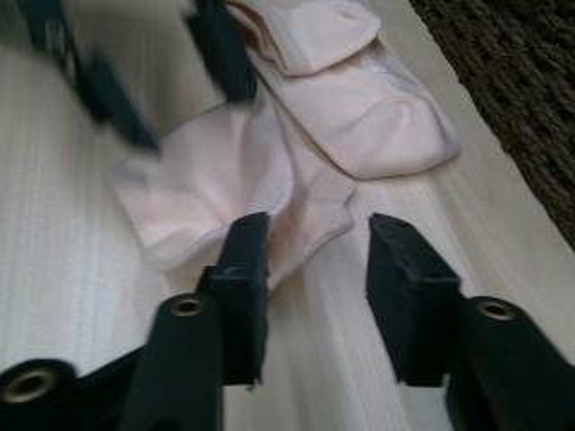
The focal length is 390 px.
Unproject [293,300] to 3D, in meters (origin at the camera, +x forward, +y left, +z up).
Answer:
(0.154, -0.002, -0.034)

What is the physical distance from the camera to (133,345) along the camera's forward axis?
0.140 meters

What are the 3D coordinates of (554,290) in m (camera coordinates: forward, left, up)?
(0.167, -0.113, -0.032)

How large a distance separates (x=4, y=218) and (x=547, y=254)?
0.773 ft

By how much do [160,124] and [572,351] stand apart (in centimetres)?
20.4

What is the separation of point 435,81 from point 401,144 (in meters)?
0.071

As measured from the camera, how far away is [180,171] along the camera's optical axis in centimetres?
17.1

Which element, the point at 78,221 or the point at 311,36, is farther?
the point at 311,36

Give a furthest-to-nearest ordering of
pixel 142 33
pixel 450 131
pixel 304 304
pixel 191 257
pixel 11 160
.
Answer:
pixel 142 33
pixel 450 131
pixel 11 160
pixel 304 304
pixel 191 257

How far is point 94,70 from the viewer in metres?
0.123

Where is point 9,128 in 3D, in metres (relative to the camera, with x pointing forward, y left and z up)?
(0.184, 0.134, 0.042)

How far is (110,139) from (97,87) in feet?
0.219

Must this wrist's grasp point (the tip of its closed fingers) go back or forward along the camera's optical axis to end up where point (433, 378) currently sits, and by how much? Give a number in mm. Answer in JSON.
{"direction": "back", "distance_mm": 40}

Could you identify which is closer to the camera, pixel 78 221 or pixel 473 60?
pixel 78 221

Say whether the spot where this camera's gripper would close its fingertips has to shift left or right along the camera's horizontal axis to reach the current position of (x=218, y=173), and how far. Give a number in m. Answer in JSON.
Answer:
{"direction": "left", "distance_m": 0.037}

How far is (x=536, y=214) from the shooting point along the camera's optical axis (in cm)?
18.6

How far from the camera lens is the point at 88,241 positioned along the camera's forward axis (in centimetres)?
15.8

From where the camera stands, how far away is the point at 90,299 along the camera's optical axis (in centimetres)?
14.7

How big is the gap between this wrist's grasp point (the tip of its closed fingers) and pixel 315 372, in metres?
0.058

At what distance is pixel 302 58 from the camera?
0.699ft

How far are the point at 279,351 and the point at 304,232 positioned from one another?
0.047 metres

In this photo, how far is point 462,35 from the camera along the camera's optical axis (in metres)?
0.223

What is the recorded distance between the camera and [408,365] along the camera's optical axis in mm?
72

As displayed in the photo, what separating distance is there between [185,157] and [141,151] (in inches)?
1.45

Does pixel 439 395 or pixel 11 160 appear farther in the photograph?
pixel 11 160

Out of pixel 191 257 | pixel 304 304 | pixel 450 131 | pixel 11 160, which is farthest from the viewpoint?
pixel 450 131

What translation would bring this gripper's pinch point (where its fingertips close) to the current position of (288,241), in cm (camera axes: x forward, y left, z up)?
(1.8, 0.6, -0.2)
